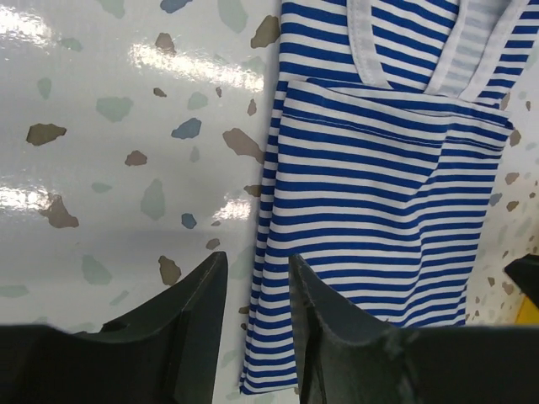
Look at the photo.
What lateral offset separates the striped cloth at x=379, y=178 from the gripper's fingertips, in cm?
Right: 7.6cm
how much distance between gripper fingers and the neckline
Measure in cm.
Approx. 13.7cm
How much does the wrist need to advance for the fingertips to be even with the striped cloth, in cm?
Approx. 7.3cm
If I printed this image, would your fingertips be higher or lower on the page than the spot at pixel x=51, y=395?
Higher
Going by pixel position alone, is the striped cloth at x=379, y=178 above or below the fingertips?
Above
